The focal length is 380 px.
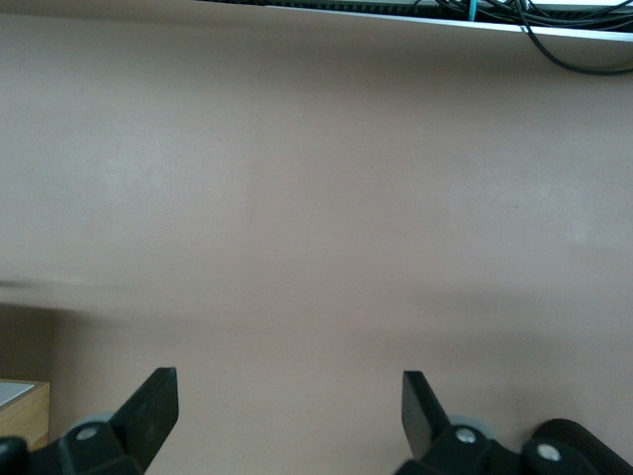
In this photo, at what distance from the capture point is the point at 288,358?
1.807ft

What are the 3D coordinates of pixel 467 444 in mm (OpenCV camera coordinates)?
(39, 54, 99)

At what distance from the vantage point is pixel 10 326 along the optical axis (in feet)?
1.799

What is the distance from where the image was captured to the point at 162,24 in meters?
0.525

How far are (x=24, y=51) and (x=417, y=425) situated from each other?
67.8 cm

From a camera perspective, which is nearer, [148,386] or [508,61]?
[148,386]

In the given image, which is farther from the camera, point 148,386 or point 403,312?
point 403,312

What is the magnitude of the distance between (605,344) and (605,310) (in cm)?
5.1

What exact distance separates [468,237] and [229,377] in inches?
15.62

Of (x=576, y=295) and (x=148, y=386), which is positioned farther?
(x=576, y=295)

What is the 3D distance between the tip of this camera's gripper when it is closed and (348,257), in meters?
0.384

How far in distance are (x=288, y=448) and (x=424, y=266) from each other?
1.089 ft

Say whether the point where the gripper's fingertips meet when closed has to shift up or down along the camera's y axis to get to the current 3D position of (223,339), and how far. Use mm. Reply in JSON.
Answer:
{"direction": "down", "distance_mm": 85}

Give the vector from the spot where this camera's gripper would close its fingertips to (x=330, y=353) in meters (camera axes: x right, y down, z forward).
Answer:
(0.028, 0.105, 0.386)

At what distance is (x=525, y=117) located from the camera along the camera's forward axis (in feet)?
1.747

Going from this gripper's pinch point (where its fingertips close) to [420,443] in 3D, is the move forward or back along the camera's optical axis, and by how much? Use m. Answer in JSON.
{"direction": "back", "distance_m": 0.043}

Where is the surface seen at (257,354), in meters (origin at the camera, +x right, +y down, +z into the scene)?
(-0.088, 0.167, 0.550)

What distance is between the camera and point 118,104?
0.531m

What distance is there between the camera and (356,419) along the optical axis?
1.821 ft

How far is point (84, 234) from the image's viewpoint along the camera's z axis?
54.1cm

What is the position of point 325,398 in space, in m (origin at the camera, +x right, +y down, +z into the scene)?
(0.010, 0.231, 0.554)

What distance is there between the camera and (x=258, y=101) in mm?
531

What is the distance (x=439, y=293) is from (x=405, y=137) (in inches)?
8.91

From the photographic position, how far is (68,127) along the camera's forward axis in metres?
0.533

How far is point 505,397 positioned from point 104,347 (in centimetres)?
58.8
